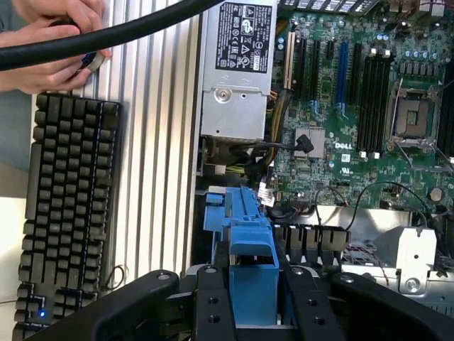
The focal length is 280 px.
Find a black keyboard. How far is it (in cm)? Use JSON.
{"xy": [76, 131], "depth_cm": 41.1}
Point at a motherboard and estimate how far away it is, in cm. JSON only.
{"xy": [371, 74], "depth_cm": 41.5}
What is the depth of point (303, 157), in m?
0.423
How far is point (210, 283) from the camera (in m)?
0.098
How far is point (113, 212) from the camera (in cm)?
45.5
